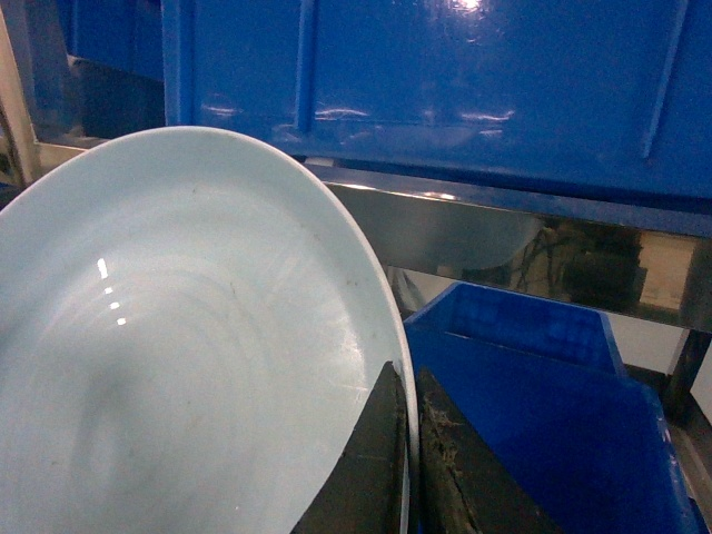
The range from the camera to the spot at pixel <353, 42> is 10.0 in.
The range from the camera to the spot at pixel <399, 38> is 9.5 in.
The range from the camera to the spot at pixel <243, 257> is 5.2 in.
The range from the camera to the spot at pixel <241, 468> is 4.6 in.
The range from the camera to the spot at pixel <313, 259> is 4.7 in.
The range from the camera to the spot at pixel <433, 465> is 2.9 in.
